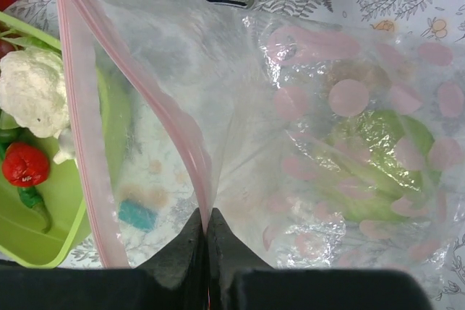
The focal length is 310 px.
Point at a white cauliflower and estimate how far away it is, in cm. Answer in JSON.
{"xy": [32, 81], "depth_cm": 35.0}
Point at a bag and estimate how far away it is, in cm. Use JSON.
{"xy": [320, 121], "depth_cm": 31.7}
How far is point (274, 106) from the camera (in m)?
0.327
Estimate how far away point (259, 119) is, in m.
0.330
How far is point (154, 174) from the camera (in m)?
0.402
